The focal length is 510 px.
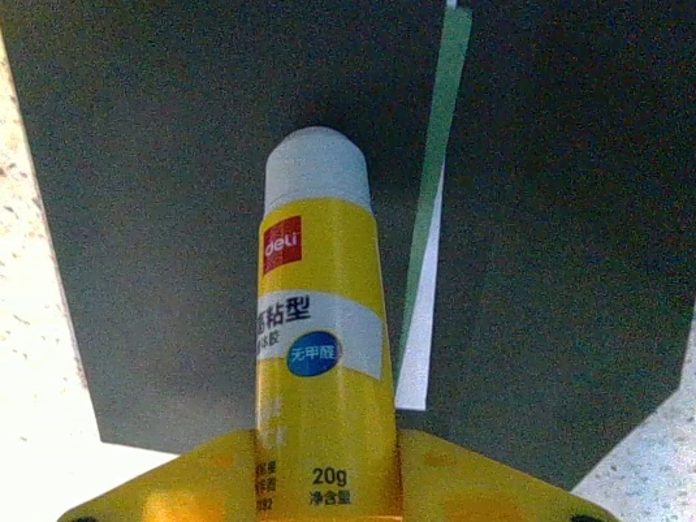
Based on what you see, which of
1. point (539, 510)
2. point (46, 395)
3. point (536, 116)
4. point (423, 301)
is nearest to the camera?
point (539, 510)

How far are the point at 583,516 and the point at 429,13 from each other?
0.095 m

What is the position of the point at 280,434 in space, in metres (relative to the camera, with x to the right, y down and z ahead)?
(-0.011, 0.027, 0.078)

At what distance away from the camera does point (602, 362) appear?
0.476 feet

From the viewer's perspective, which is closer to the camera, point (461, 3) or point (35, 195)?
point (461, 3)

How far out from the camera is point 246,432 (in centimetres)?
8.9

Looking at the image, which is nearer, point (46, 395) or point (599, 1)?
point (599, 1)

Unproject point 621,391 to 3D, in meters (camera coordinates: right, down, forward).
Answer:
(0.079, 0.038, 0.149)

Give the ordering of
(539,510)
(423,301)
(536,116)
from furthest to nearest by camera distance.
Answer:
(423,301)
(536,116)
(539,510)

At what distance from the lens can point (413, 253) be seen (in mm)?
134

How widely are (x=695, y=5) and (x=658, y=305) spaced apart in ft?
0.231

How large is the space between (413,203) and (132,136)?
0.243 feet

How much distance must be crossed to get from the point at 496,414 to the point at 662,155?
0.087 meters

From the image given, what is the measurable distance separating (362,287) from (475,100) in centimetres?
5.2

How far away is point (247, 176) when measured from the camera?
0.130 m

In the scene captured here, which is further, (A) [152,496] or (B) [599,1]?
(B) [599,1]

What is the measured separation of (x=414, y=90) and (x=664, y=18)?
0.163 feet

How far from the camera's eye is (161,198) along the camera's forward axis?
13.7cm

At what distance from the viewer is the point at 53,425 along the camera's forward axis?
0.634 ft

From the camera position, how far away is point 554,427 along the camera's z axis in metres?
0.159

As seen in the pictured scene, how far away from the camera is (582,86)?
0.363 ft

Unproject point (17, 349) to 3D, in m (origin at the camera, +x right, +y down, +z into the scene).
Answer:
(-0.118, 0.032, 0.175)

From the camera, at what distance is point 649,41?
10.5 cm
